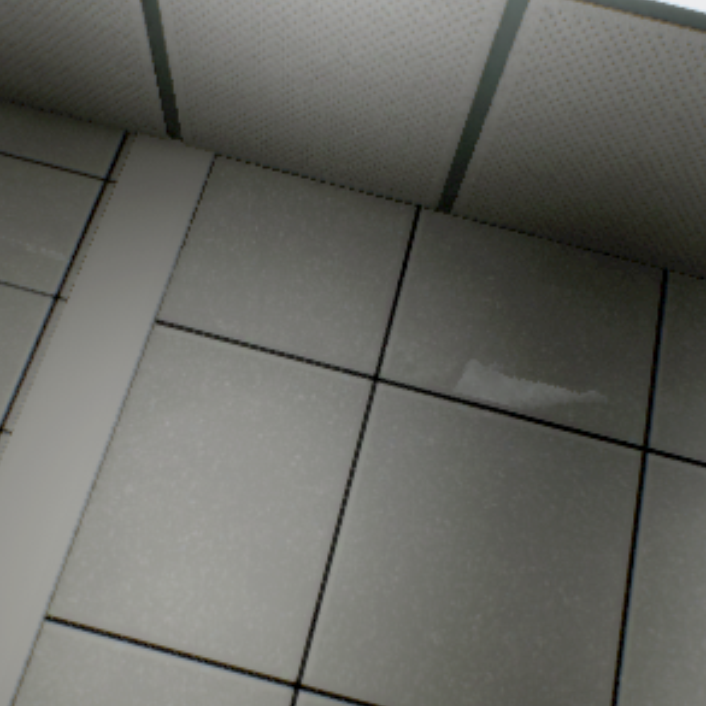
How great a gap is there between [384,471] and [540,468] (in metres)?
0.51

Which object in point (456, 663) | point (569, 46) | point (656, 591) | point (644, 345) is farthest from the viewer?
point (644, 345)

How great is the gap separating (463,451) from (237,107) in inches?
53.4

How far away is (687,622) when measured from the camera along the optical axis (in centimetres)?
235

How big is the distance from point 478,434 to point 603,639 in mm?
733

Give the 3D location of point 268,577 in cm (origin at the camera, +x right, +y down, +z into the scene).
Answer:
(-26, 69, 229)

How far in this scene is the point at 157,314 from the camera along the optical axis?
2597 millimetres

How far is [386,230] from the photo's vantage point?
9.26 ft

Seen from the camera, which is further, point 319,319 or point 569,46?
point 319,319

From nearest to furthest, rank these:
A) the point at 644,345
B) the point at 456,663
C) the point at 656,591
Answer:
the point at 456,663 < the point at 656,591 < the point at 644,345

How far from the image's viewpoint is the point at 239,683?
2156 mm

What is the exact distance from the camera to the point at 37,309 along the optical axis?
2566 mm

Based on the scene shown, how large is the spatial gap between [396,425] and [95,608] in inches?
43.0

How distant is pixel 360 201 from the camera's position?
9.39ft

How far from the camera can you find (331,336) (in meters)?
2.63

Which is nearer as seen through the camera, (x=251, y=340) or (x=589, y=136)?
(x=589, y=136)

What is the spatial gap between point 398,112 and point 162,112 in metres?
0.85

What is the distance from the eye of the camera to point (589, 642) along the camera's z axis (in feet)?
7.54

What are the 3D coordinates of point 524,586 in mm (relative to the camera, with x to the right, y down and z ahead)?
(526, 731, 2349)

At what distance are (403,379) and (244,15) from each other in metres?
1.19

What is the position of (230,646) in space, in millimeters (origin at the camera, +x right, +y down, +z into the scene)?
(-364, 873, 2194)

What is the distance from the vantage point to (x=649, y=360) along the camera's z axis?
2711 mm
